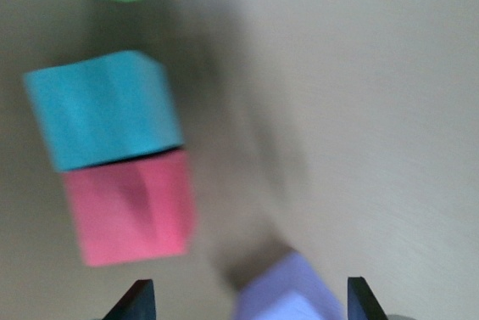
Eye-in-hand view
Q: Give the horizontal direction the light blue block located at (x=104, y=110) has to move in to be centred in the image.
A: Right.
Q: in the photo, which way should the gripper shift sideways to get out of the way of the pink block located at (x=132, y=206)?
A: Right.
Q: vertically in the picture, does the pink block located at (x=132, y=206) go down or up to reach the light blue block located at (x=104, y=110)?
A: Up.
